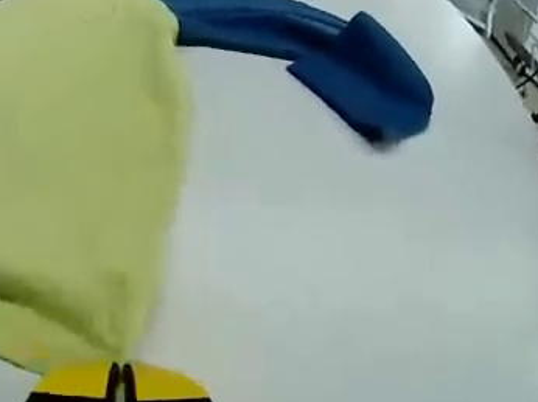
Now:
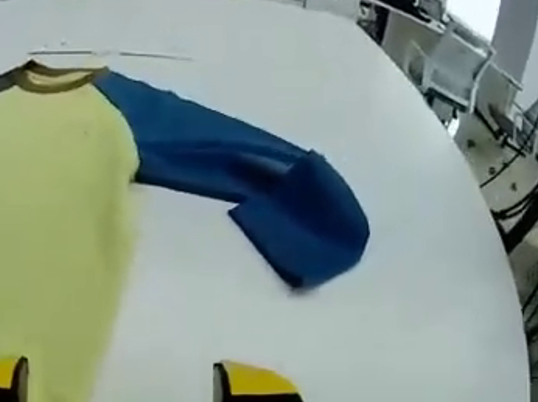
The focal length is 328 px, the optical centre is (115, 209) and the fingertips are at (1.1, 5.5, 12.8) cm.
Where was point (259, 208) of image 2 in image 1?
[318, 64]
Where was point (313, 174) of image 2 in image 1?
[366, 34]
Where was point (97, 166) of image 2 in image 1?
[133, 36]
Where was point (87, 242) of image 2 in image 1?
[135, 104]
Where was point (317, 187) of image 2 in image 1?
[373, 46]
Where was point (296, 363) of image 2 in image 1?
[392, 216]
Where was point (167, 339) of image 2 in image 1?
[247, 197]
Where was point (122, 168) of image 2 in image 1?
[162, 33]
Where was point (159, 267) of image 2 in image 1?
[223, 121]
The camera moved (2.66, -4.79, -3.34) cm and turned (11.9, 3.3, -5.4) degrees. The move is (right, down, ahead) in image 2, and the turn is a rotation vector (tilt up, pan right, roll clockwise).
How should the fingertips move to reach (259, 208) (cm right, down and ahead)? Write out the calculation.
Match in image 1: (318, 64)
Lens distortion: too large to triangulate
Estimated depth ≈ 24.5 cm
Right of the camera ≈ 11.5 cm
Down from the camera ≈ -0.1 cm
From the fingertips = (right, down, depth) − fingertips = (11.5, -0.1, 24.5) − (1.1, 5.5, 12.8) = (10.4, -5.6, 11.7) cm
Between the fingers? no
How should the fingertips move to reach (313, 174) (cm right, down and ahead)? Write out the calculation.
Match in image 1: (366, 34)
Lens distortion: too large to triangulate
Estimated depth ≈ 22.6 cm
Right of the camera ≈ 15.7 cm
Down from the camera ≈ -2.8 cm
From the fingertips = (right, down, depth) − fingertips = (15.7, -2.8, 22.6) − (1.1, 5.5, 12.8) = (14.6, -8.3, 9.8) cm
Between the fingers? no
